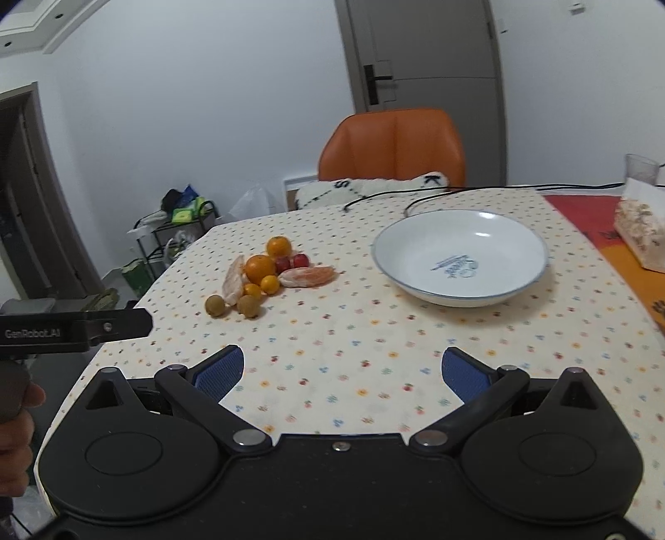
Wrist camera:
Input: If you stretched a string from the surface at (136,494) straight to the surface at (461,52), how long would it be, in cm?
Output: 191.2 cm
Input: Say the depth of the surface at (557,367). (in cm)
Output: 20.7 cm
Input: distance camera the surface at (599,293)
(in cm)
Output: 26.2 cm
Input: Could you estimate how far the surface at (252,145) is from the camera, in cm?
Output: 169.8 cm
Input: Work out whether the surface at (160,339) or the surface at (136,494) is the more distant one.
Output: the surface at (160,339)
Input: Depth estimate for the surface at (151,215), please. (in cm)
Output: 180.8 cm
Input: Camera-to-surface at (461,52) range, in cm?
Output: 129.5 cm
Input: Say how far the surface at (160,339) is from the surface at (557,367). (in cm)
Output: 42.8 cm
